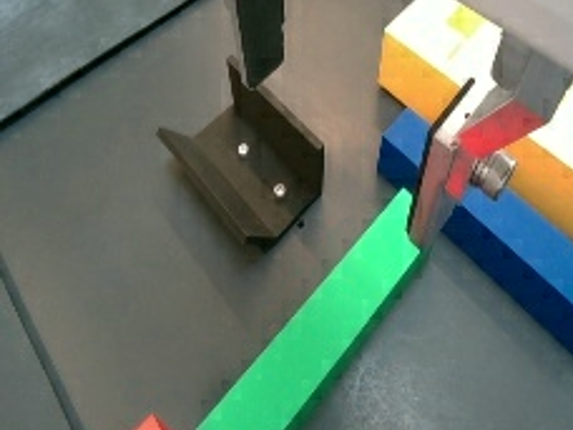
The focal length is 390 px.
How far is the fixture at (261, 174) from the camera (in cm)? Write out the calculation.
Actual size ~ 11.9 cm
Edges: (211, 123), (303, 216)
Size in the image = sqrt((303 - 211)**2 + (216 - 123)**2) = 131 px
Distance from the camera = focal length * actual size / size in the image = 390 * 11.9 / 131 = 35.4 cm
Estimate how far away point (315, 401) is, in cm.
26.3
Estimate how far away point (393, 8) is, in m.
0.47
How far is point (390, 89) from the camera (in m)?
0.40
